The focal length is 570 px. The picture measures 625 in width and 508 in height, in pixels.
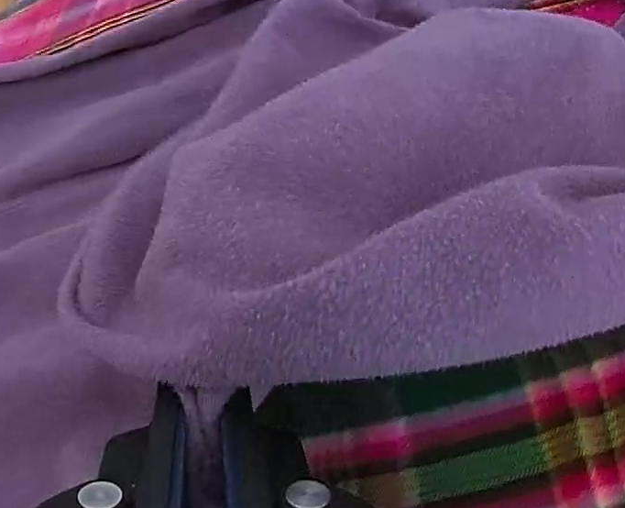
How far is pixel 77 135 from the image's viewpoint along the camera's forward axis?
0.219 metres

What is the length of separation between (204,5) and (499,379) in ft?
0.670

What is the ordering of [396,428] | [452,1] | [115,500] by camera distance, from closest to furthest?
1. [115,500]
2. [396,428]
3. [452,1]

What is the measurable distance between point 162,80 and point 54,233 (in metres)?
0.089

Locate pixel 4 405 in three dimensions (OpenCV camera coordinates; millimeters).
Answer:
(-93, 48, 151)

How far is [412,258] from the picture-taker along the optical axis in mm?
101

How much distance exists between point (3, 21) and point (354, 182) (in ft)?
1.712

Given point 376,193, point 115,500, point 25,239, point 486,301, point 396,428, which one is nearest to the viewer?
point 115,500

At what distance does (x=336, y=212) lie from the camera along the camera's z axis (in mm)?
119

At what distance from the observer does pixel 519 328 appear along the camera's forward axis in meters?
0.098

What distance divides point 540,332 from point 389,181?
0.150 feet

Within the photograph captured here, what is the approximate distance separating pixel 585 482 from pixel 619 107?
3.61 inches

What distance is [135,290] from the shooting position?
0.128m

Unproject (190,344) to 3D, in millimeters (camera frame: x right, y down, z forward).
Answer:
(-23, 17, 105)

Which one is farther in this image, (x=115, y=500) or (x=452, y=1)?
(x=452, y=1)

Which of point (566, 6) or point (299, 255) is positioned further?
point (566, 6)

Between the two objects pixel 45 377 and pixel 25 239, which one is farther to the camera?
pixel 25 239

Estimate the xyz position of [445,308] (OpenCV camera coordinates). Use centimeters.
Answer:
(2.4, 1.0, 9.8)

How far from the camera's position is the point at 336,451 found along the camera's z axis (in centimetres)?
14.0

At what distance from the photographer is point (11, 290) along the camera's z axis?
176 mm

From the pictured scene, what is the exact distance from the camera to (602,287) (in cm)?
9.8

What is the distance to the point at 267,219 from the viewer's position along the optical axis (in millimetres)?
119
